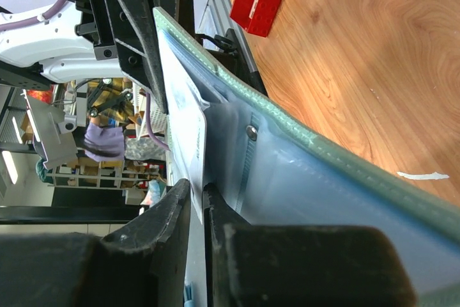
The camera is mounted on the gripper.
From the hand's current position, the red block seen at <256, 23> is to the right.
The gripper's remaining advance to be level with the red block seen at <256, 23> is 310 millimeters.
